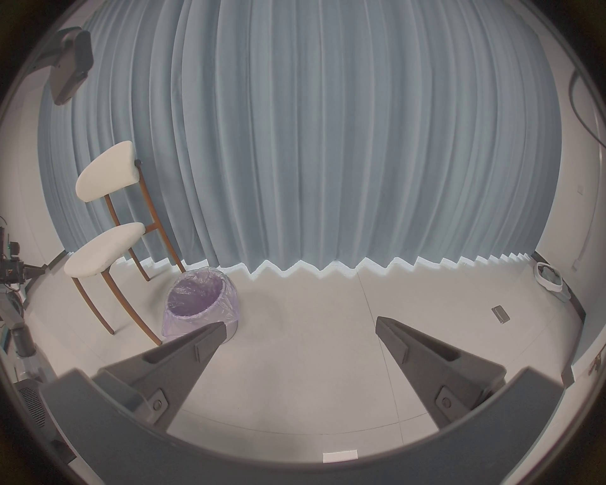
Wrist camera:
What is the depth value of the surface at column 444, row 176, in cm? ~58.8 cm
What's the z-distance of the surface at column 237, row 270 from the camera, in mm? ~949 mm
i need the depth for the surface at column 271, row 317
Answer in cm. ~67.6 cm
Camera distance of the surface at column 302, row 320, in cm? ~65.9 cm
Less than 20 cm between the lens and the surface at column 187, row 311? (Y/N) N
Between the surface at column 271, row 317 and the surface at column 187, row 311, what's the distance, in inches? ~13.6 in
